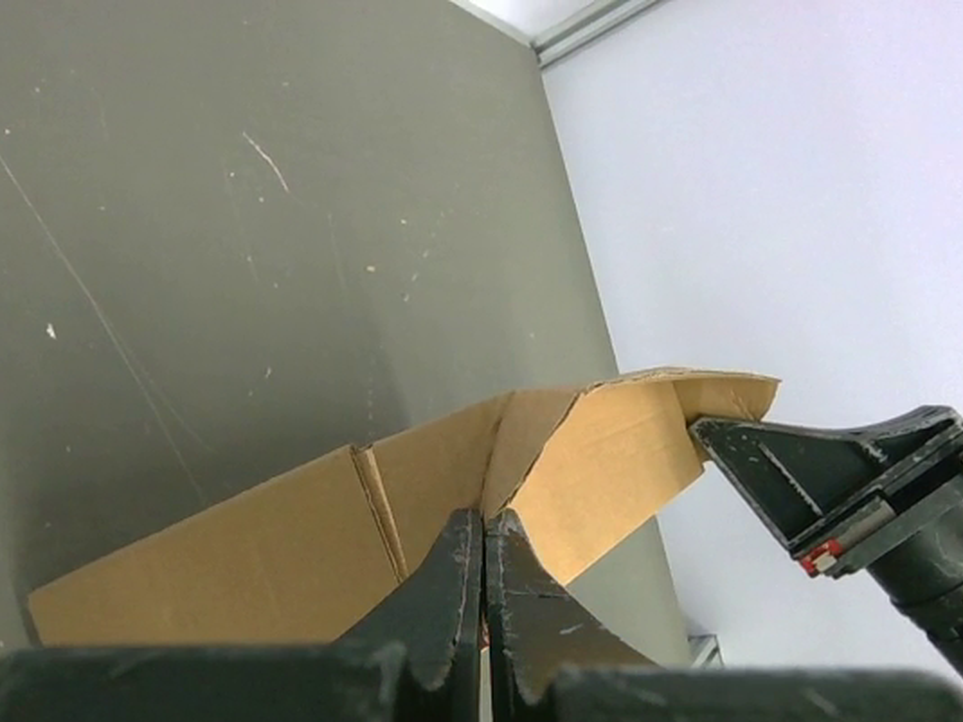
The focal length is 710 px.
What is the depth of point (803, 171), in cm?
70.8
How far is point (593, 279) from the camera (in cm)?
78.1
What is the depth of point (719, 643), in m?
0.830
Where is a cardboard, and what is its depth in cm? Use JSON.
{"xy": [285, 562], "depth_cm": 19.2}
